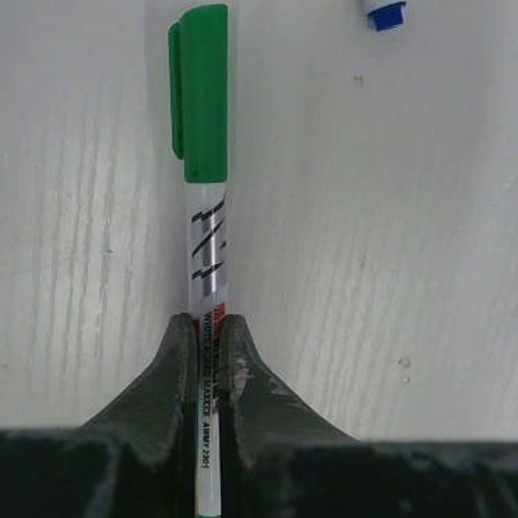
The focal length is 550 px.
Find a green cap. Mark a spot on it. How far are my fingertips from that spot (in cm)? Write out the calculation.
Where the fingertips would meet: at (210, 327), depth ≈ 14.9 cm
Green cap: at (197, 38), depth ≈ 12.6 cm
Forward = object depth - fingertip depth = 12.6 - 14.9 = -2.3 cm
Right of the fingertips ≈ -0.3 cm
Down from the fingertips ≈ -7.0 cm
Distance = sqrt(forward^2 + right^2 + down^2) = sqrt((-2.3)^2 + (-0.3)^2 + (-7.0)^2) = 7.4 cm
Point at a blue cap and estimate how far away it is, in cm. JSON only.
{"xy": [386, 17], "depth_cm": 13.6}
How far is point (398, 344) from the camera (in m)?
0.157
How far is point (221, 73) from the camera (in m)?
0.129
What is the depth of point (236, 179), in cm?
14.8
